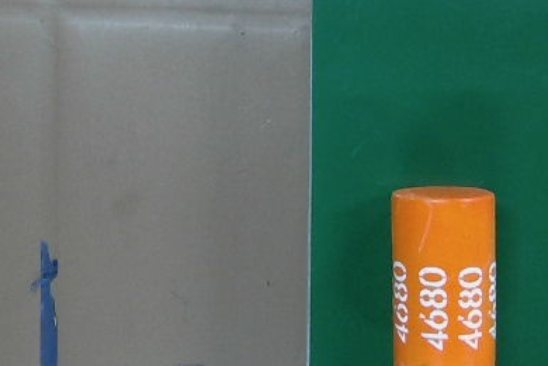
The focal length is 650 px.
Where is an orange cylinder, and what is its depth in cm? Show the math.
Location: (443, 224)
Endpoints: (392, 286), (495, 286)
Size in the image = 495 - 392 = 103 px
Physical size: about 4.5 cm
Depth = focal length * physical size / size in the image = 650 * 4.5 / 103 = 28.4 cm
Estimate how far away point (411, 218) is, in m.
0.277
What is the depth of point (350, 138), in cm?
30.7
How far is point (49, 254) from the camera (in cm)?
38.3
